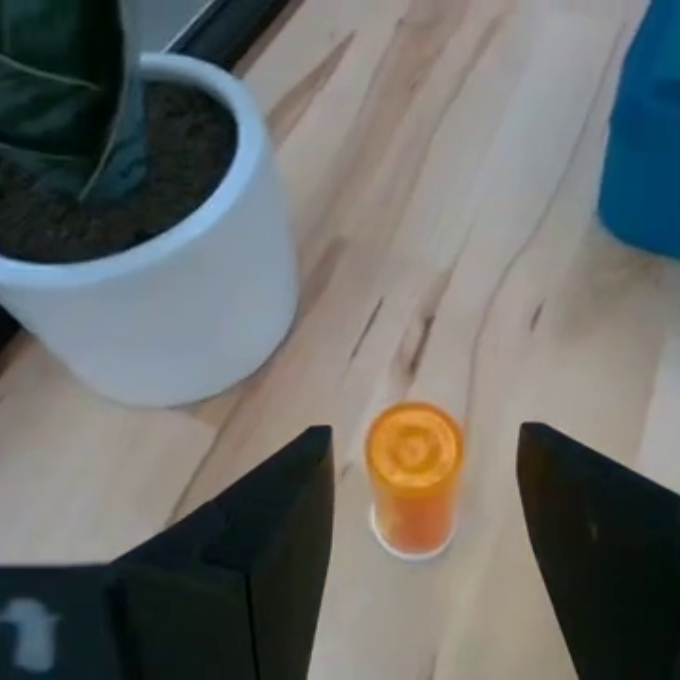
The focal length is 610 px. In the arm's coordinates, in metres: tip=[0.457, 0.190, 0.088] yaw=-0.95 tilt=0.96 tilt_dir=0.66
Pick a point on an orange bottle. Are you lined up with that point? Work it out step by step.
Orange bottle: at (412, 478)
Going straight down, the gripper lands at: (429, 580)
Error right in the image ≈ -0.003 m
Error up in the image ≈ 0.006 m
Image right, in the arm's axes = (cos(yaw), sin(yaw)) = (cos(-0.95), sin(-0.95)) = (0.582, -0.813)
Image up, in the arm's axes = (-sin(yaw), cos(yaw)) = (0.813, 0.582)
Move = error right × image right + error up × image up = -0.003 × (0.582, -0.813) + 0.006 × (0.813, 0.582) = (0.003, 0.006) m
Target = tip + move = (0.457, 0.190) + (0.003, 0.006) = (0.460, 0.196) m
Length of the move = √(0.003² + 0.006²) = 0.007 m
Lined up (within 0.02 m)? 0.007 < 0.02, so yes
